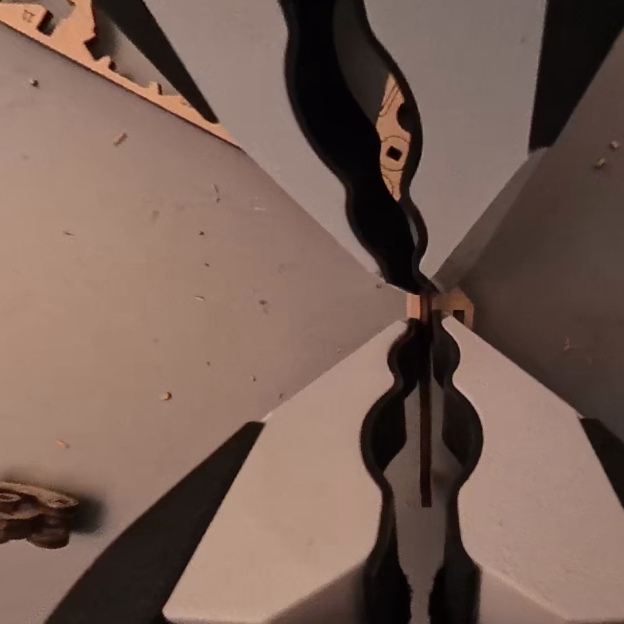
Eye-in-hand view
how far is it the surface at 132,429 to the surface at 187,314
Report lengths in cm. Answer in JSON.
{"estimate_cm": 3.7}
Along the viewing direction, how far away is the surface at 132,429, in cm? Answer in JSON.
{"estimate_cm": 17.0}
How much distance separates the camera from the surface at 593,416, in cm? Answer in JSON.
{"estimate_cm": 14.4}
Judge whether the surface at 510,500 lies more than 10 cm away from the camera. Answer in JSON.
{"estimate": false}
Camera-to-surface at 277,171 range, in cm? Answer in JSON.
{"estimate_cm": 11.5}
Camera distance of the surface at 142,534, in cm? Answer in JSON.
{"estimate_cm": 7.9}
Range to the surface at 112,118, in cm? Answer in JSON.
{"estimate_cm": 18.1}
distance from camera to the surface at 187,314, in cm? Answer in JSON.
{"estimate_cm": 17.0}
